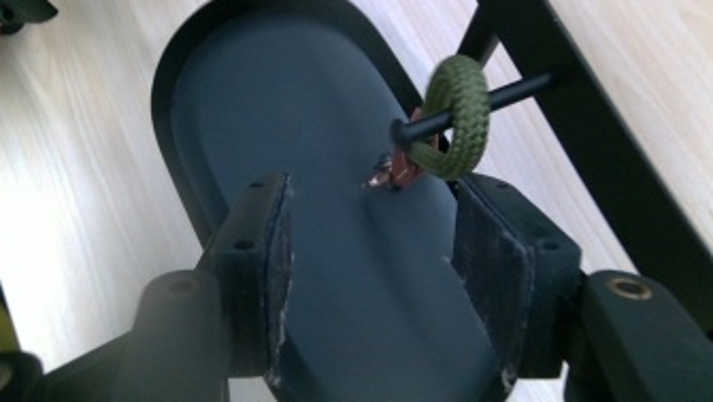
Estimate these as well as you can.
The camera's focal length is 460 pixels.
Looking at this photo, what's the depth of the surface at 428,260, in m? Maybe 0.287 m.
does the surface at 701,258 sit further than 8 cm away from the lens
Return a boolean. true
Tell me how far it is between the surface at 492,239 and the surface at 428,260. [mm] 206 mm or so.
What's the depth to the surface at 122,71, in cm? I'd estimate 30.8 cm.
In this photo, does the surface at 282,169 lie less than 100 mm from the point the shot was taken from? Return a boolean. false
